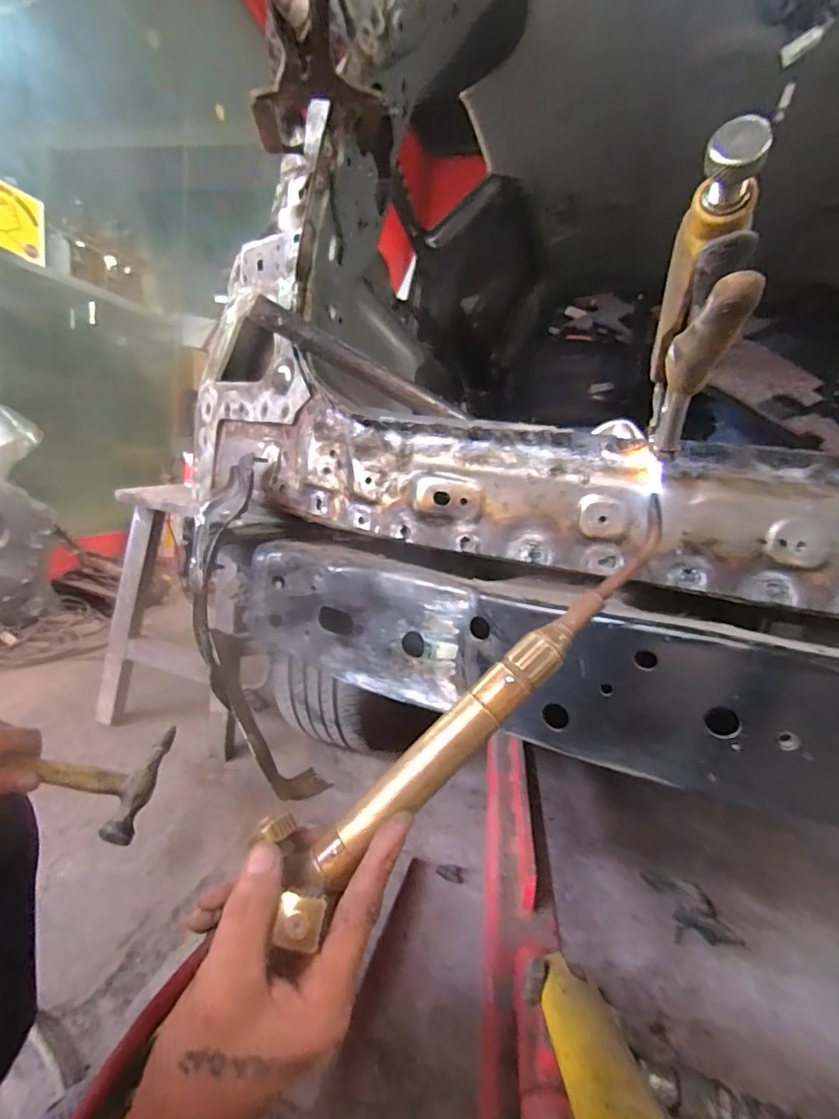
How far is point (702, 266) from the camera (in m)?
0.216
